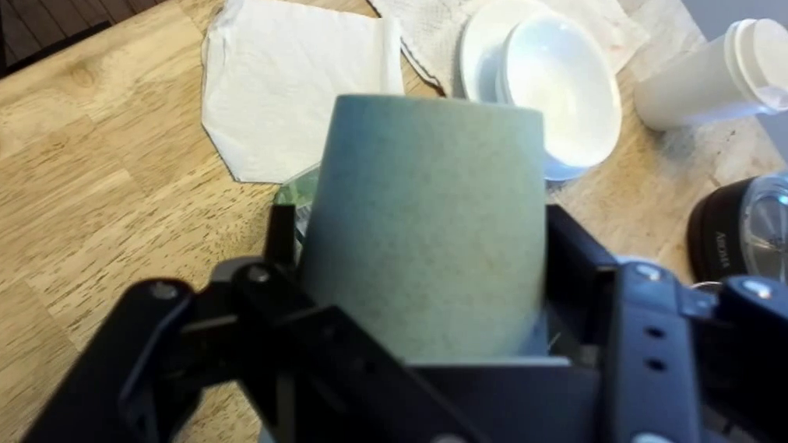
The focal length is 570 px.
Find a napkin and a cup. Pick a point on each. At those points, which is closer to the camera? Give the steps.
Napkin: at (293, 54), depth: about 43.0 cm
Cup: at (736, 79), depth: about 50.4 cm
Comparison: 43.0 < 50.4
Closer: napkin
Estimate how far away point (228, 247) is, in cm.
37.3
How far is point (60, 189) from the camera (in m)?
0.339
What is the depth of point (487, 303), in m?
0.128
